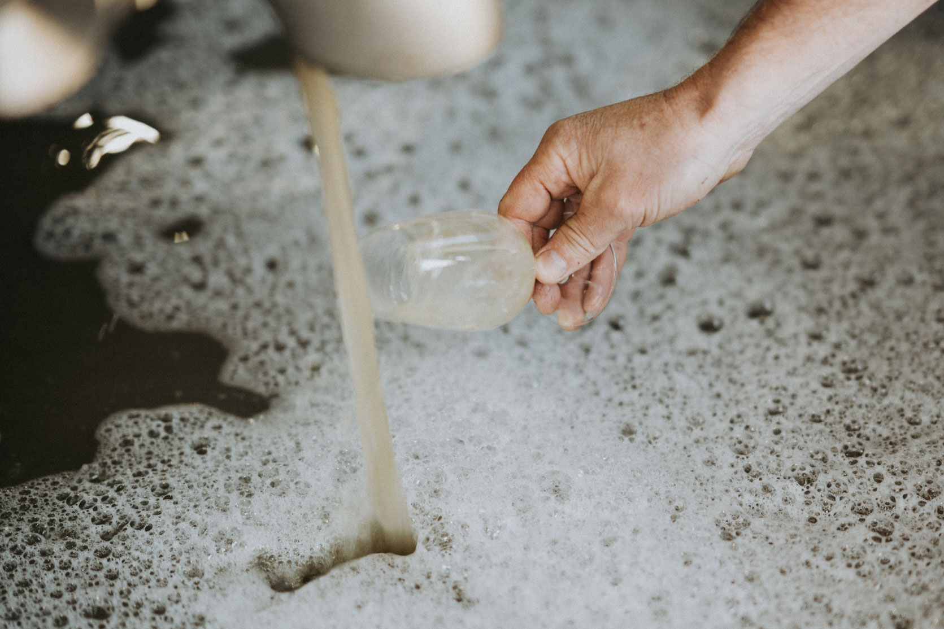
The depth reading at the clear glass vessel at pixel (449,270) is 57.4 cm.
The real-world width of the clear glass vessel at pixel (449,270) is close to 6.6 cm.
